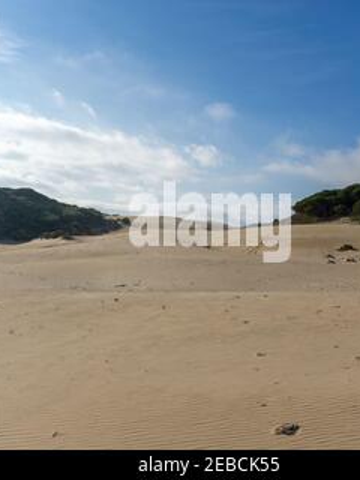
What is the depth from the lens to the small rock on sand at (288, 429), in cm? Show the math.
Opposite edges: (274, 429), (299, 429)
Actual size across the line of sight: about 27.6 cm
Size in the image = 299 - 274 = 25 px
Focal length: about 690 px
Distance from the camera = focal length * actual size / size in the image = 690 * 27.6 / 25 = 761.8 cm
